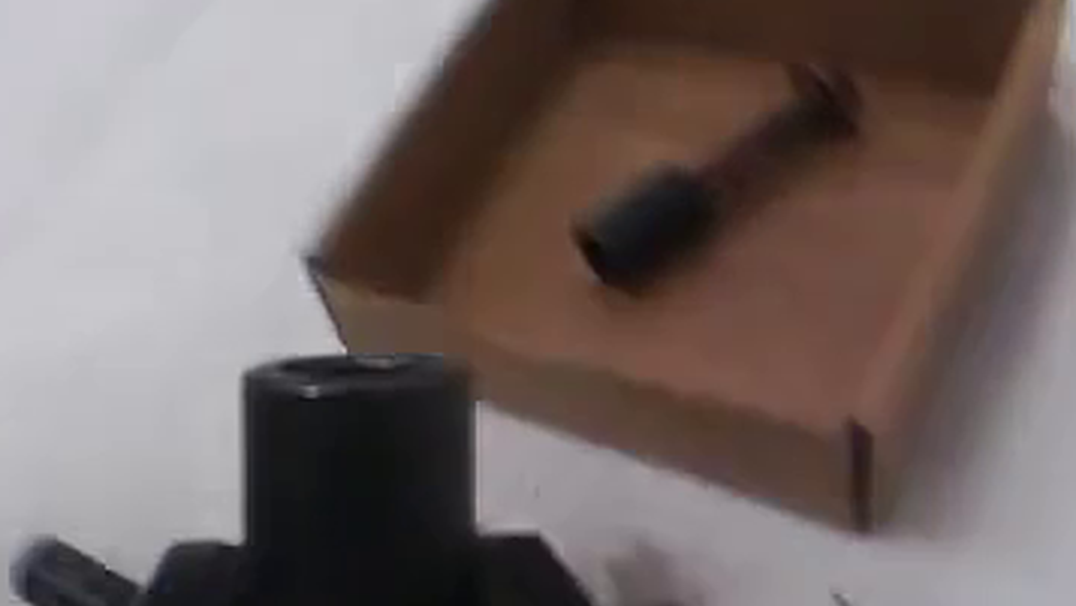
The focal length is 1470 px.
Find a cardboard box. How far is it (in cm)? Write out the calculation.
Location: (773, 372)
Edge pixels: (437, 73), (974, 263)
Apparent size = sqrt((974 - 437)**2 + (263 - 73)**2) = 570 px
Real size ~ 15.7 cm
Depth = focal length * real size / apparent size = 1470 * 15.7 / 570 = 40.5 cm
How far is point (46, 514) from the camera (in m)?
0.417
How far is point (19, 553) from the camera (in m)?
0.411
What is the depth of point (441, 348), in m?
0.385
